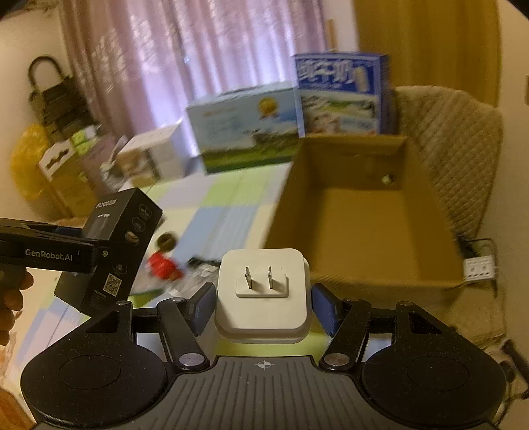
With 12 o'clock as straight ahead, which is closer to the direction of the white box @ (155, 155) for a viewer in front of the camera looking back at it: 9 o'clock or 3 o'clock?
3 o'clock
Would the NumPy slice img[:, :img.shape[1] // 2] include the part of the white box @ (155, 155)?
yes
